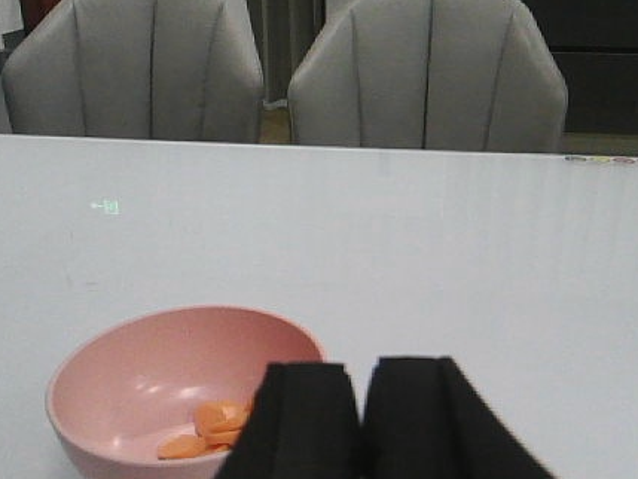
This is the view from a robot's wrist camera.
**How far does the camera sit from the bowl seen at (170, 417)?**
about 416 millimeters

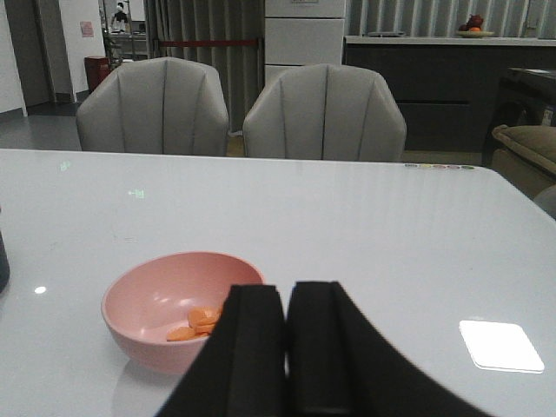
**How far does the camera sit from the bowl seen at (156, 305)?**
about 404 millimeters

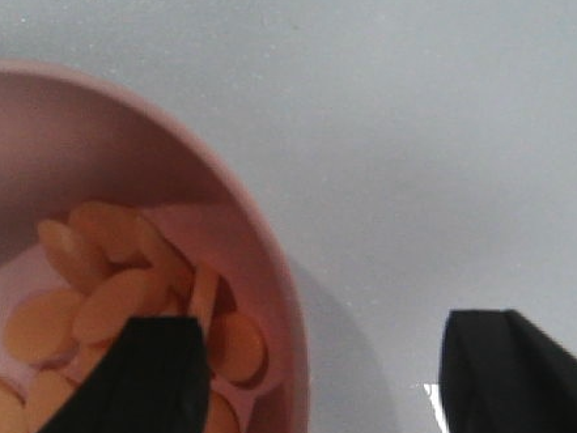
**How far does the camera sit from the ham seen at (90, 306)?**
about 179 millimeters

